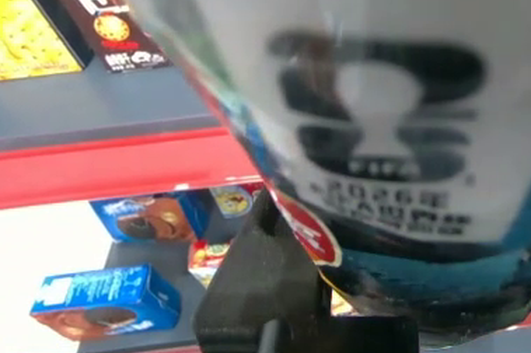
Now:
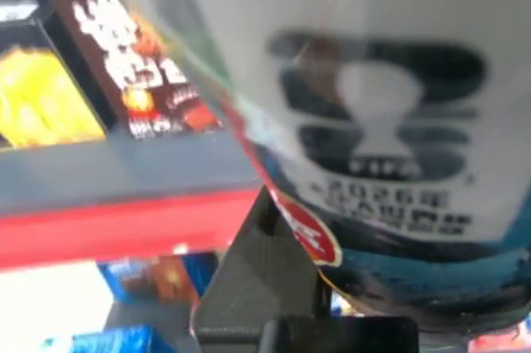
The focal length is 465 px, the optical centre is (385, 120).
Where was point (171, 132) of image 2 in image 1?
[152, 63]
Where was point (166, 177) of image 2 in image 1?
[147, 112]
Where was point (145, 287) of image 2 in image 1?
[142, 227]
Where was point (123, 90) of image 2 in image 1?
[94, 15]
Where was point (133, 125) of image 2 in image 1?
[109, 55]
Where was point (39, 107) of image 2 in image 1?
[4, 36]
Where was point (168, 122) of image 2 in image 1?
[148, 52]
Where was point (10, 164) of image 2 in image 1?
out of view
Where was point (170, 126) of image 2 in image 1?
[150, 57]
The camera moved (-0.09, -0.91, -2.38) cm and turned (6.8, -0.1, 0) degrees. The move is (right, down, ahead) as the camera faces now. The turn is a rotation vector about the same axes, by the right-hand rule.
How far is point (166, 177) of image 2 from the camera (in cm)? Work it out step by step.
Same point in image 1: (147, 112)
Lens distortion: small
With the camera's turn undone = (147, 112) rotated by (-6.8, 0.1, 0) degrees = (147, 167)
Shift in x = 147 - 166 = -19 px
Pixels from centre = 147 - 385 = -238 px
Depth = (focal length * move right - pixels from centre * move ahead) / shift = (465 * (-0.09) - (-238) * (-2.38)) / (-19) = (-41.85 - 566.44) / (-19) = -608.29 / (-19) = 32.0 cm
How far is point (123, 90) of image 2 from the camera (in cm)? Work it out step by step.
Same point in image 1: (94, 15)
Lens distortion: small
With the camera's turn undone = (94, 15) rotated by (-6.8, 0.1, 0) degrees = (101, 72)
Shift in x = 101 - 123 = -22 px
Pixels from centre = 101 - 385 = -284 px
Depth = (focal length * move right - pixels from centre * move ahead) / shift = (465 * (-0.09) - (-284) * (-2.38)) / (-22) = (-41.85 - 675.92) / (-22) = -717.77 / (-22) = 32.6 cm
